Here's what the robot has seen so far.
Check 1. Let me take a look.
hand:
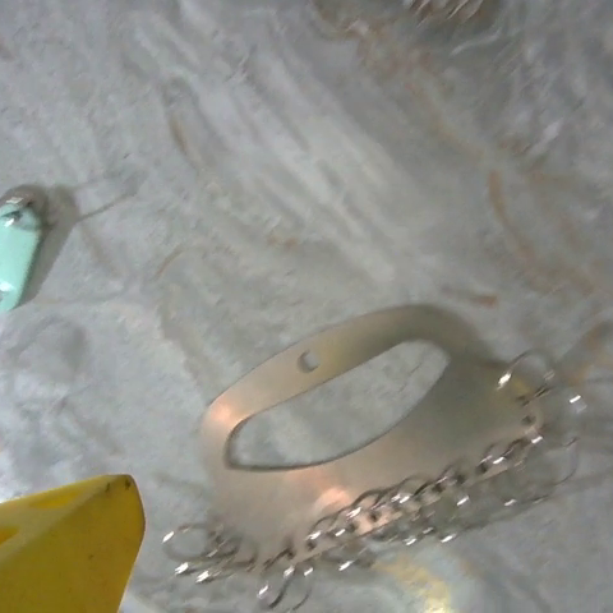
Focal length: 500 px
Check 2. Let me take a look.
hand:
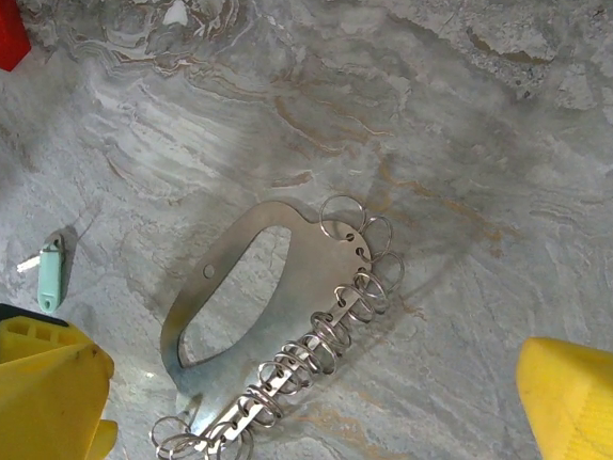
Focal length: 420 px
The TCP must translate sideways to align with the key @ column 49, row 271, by 18 centimeters left.
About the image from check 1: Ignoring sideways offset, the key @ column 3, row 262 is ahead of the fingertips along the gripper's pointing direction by 13 centimeters.
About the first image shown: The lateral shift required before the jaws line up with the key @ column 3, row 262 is 16 centimeters left.
